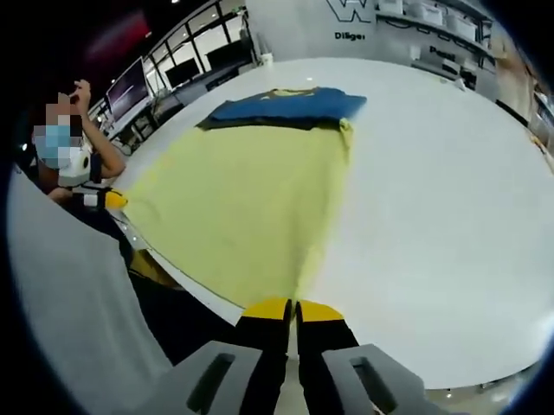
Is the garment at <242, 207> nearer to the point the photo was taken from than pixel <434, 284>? No.
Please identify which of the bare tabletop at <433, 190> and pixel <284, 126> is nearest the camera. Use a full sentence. From the camera's viewpoint, the closer of the bare tabletop at <433, 190> and pixel <284, 126> is the bare tabletop at <433, 190>.
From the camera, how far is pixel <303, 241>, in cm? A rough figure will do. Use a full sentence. Pixel <303, 241> sits 15 cm from the camera.
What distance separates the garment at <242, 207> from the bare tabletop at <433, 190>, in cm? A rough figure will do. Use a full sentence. The actual distance between the garment at <242, 207> and the bare tabletop at <433, 190> is close to 21 cm.
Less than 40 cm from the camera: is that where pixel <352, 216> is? Yes.
